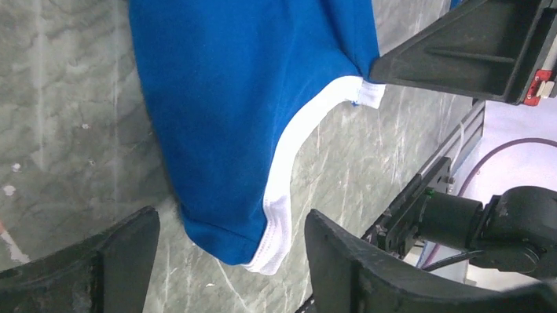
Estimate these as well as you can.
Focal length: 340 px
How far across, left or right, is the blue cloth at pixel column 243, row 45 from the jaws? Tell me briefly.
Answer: 5mm to the right, more or less.
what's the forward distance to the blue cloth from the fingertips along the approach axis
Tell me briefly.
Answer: 66mm in the pointing direction.
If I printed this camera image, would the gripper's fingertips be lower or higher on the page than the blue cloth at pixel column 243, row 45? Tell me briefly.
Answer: In the camera image, the gripper's fingertips appear lower than the blue cloth at pixel column 243, row 45.
